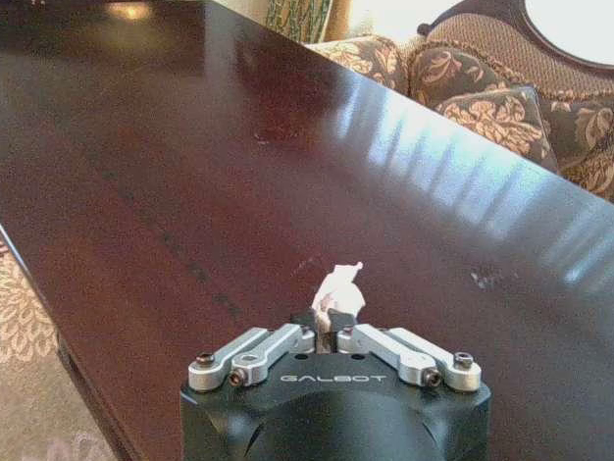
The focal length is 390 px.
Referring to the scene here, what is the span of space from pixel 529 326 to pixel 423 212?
11.5 centimetres

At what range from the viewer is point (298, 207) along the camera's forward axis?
0.968 ft

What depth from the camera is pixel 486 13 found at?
143.5 cm

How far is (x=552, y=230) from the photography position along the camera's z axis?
1.087 ft

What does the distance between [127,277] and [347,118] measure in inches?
11.61

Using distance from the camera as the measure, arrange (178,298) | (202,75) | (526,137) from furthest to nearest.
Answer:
1. (526,137)
2. (202,75)
3. (178,298)

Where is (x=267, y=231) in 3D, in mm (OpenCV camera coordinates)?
(-28, 1, 268)

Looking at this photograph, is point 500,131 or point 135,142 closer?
point 135,142

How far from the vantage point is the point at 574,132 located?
119.5 centimetres

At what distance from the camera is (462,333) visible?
23.3 centimetres

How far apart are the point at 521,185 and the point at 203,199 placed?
305 millimetres

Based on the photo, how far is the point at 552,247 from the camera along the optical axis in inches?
12.34

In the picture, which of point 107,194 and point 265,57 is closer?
point 107,194

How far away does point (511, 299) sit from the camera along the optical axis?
262mm

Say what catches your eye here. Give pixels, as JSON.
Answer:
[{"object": "crumpled white paper scrap", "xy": [340, 291]}]

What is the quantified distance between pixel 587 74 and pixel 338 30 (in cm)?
160.6

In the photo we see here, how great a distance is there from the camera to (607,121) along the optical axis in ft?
3.835

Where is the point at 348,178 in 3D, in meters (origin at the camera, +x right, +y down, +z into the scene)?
(0.036, -0.046, 0.336)
